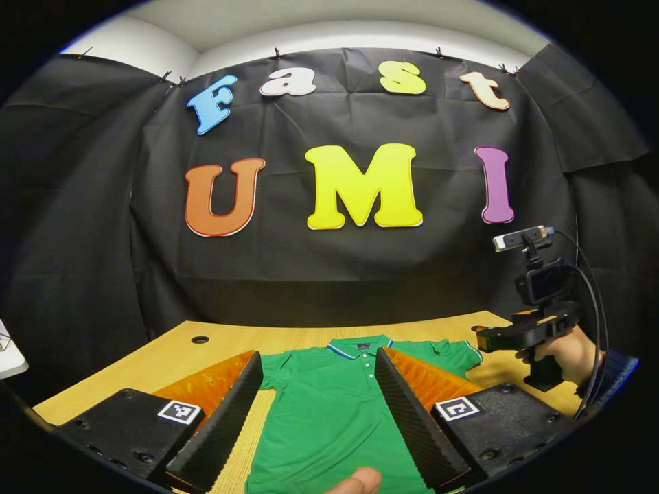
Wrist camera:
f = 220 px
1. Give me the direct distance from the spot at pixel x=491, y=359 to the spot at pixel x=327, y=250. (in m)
0.559m
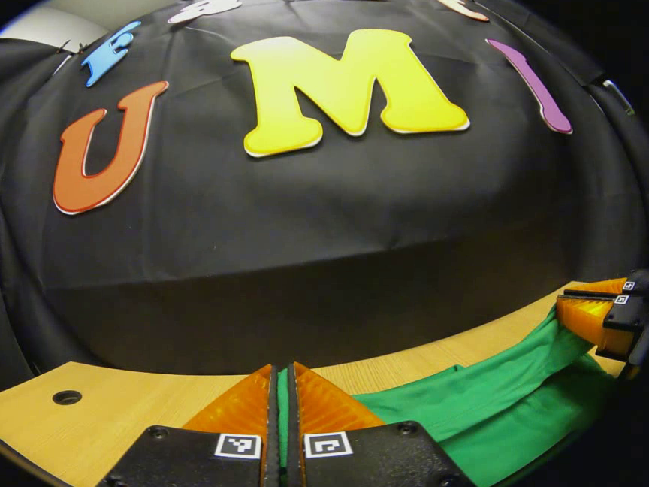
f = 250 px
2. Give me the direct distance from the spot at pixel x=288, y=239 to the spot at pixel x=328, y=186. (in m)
0.087m
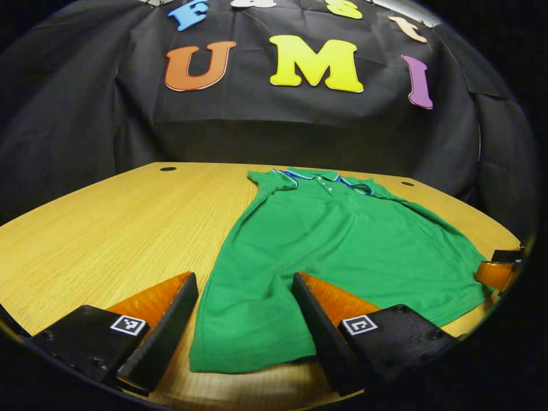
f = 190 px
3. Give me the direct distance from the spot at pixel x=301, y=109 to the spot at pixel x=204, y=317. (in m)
0.675m
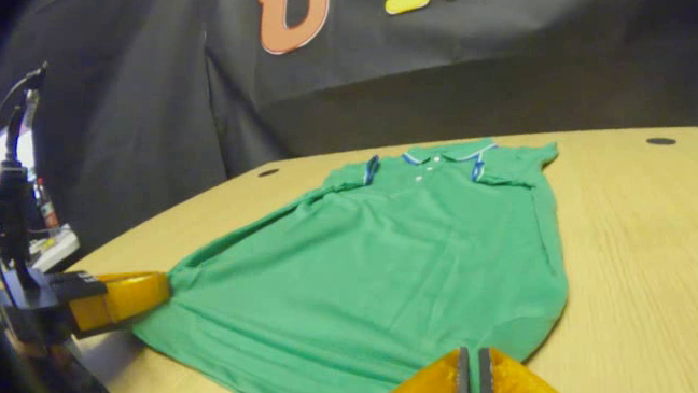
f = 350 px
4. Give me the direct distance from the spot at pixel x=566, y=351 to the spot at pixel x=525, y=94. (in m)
0.607m
